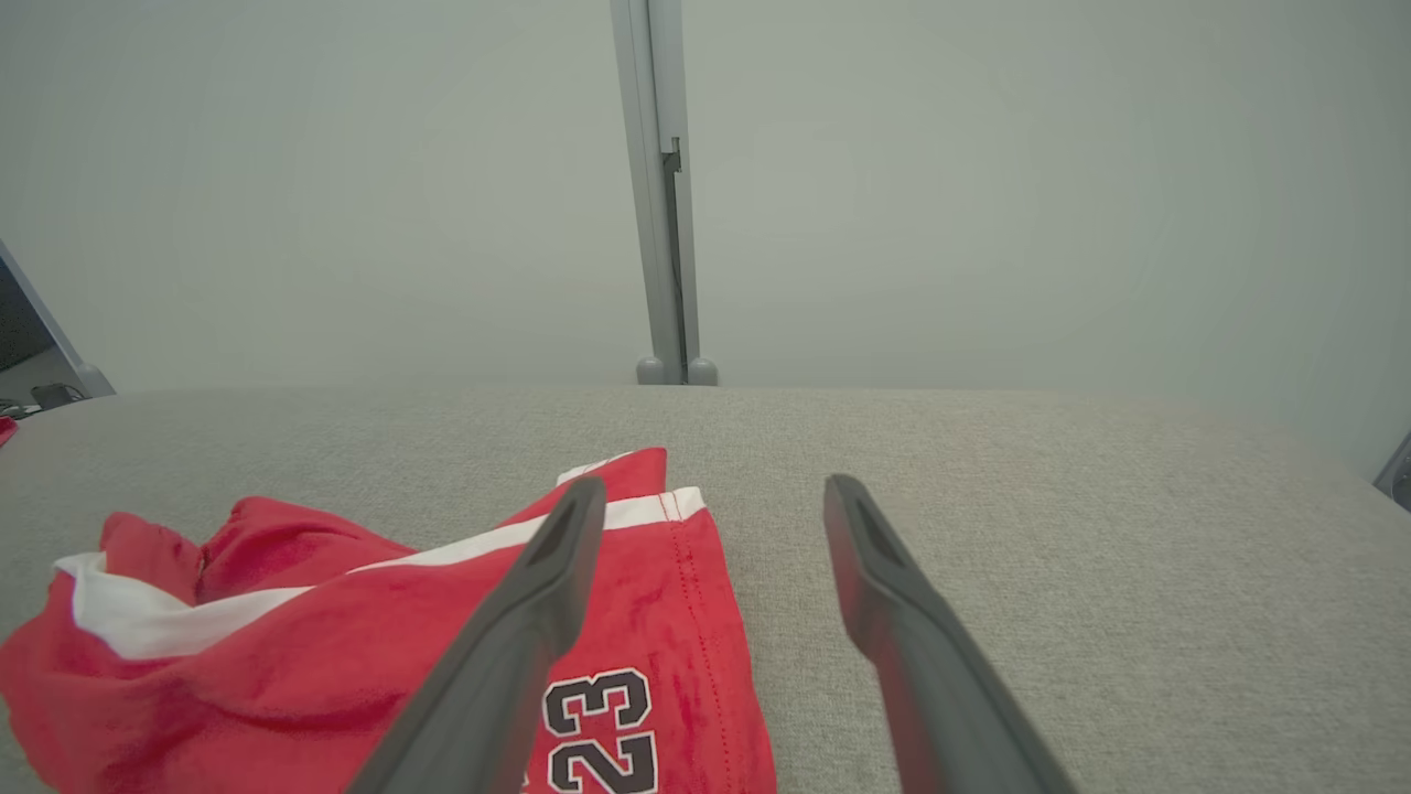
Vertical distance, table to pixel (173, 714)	51 mm
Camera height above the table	182 mm
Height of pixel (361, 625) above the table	55 mm
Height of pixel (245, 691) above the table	51 mm
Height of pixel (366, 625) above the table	54 mm
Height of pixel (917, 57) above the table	214 mm
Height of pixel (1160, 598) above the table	0 mm
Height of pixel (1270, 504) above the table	0 mm
